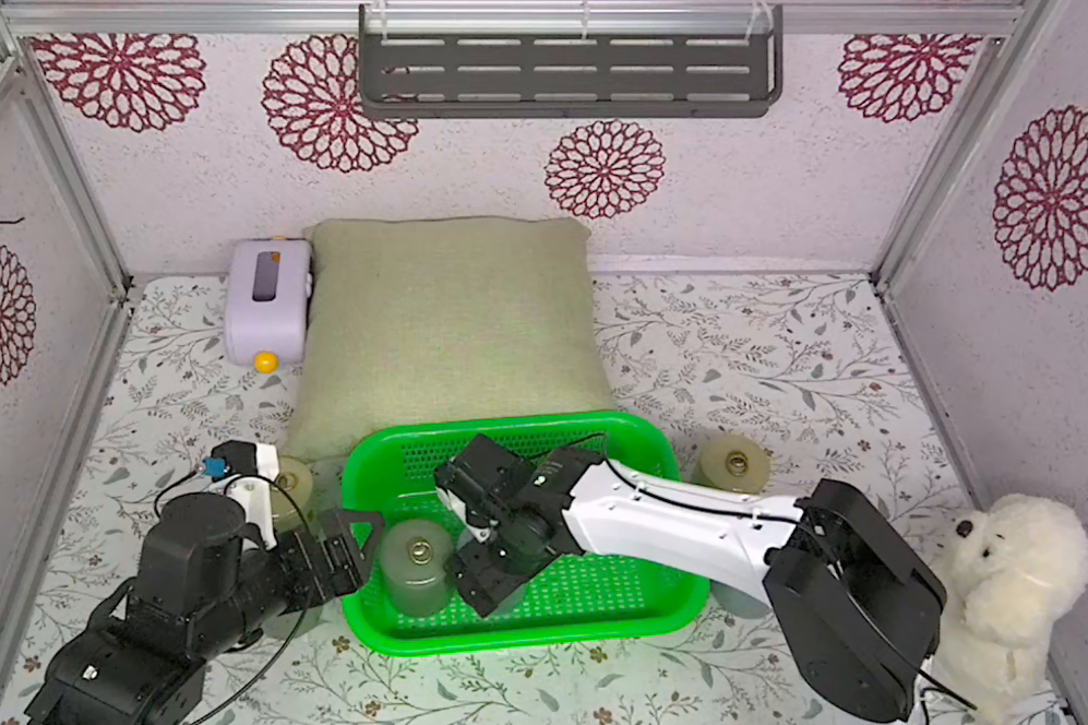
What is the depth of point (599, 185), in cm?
118.0
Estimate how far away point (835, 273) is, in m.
1.26
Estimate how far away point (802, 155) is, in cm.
114.0
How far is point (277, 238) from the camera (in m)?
1.21
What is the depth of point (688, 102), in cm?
96.0
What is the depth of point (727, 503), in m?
0.56
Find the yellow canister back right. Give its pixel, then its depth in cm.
(733, 462), 92.2 cm
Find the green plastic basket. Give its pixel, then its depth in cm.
(387, 467), 93.8 cm
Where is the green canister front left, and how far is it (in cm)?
(415, 556), 84.8 cm
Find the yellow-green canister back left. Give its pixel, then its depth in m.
(295, 483), 0.906 m
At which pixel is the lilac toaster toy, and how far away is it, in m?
(270, 283), 1.098 m
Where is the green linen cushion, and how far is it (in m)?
(452, 317), 1.039 m
